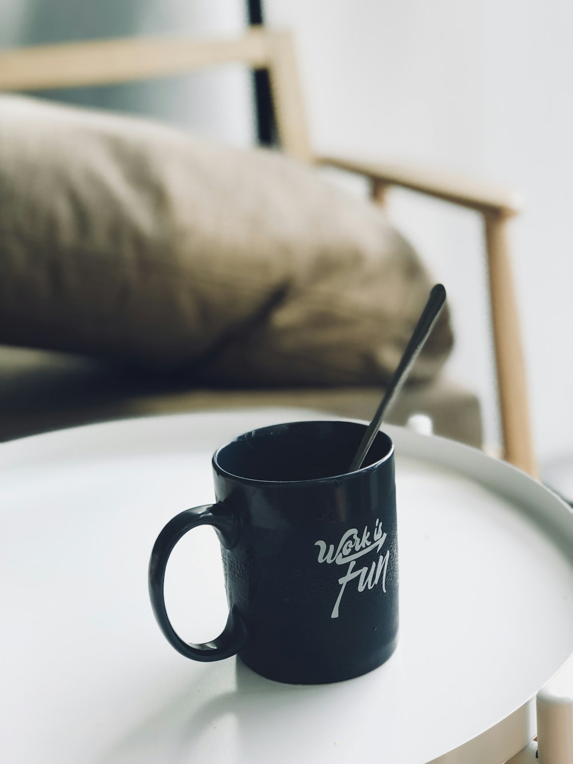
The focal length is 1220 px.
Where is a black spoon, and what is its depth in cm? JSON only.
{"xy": [402, 368], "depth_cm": 58.6}
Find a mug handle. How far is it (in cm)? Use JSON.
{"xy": [158, 578], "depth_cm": 55.6}
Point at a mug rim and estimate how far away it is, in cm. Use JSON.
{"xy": [299, 482], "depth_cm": 55.6}
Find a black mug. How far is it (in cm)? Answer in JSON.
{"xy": [298, 554], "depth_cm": 56.6}
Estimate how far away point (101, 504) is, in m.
0.837
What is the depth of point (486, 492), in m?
0.813
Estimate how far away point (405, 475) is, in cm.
85.3
